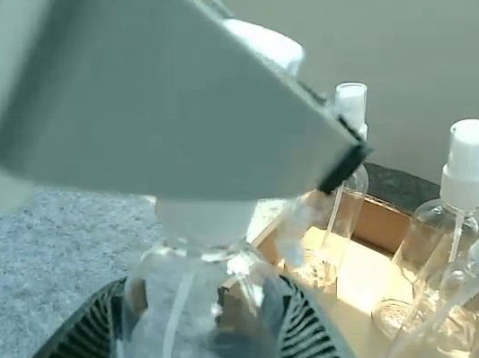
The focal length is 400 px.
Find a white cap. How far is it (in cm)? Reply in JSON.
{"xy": [466, 175], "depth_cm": 20.4}
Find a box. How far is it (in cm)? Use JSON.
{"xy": [382, 224], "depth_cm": 33.2}
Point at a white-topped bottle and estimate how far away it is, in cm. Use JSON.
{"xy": [336, 211], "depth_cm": 28.2}
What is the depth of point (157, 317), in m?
0.105
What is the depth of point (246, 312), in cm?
10.6
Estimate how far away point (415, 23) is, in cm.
37.7
